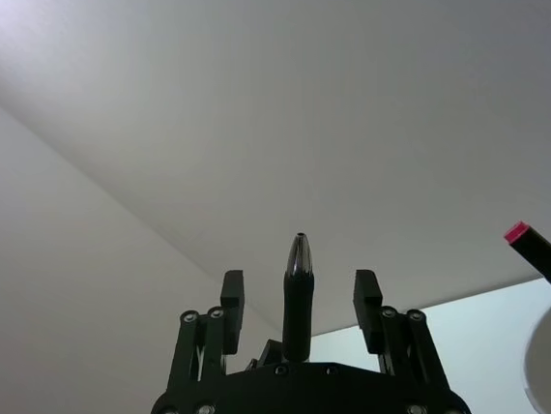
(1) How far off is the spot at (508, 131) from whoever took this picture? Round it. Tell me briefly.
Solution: The spot at (508, 131) is at a depth of 12 in.
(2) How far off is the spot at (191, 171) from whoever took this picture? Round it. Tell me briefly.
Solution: The spot at (191, 171) is at a depth of 25 in.
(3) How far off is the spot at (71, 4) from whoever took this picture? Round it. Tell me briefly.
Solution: The spot at (71, 4) is at a depth of 19 in.
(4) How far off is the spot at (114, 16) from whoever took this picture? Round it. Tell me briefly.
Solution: The spot at (114, 16) is at a depth of 18 in.
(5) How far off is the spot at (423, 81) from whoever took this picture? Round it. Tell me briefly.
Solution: The spot at (423, 81) is at a depth of 12 in.
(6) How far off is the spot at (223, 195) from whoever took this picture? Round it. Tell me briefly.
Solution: The spot at (223, 195) is at a depth of 24 in.
